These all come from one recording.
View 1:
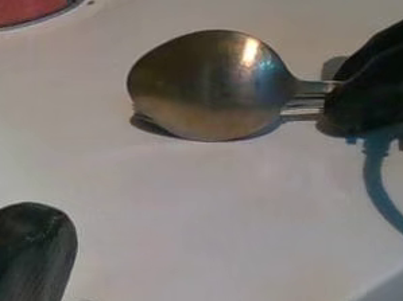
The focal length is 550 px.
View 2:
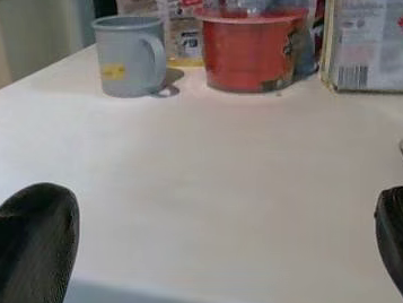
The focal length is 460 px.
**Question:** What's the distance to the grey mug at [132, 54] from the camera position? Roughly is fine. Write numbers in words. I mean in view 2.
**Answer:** fifty centimetres

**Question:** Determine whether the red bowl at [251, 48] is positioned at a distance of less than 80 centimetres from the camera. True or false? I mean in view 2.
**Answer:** true

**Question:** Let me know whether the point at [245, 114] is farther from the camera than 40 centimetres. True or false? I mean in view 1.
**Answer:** false

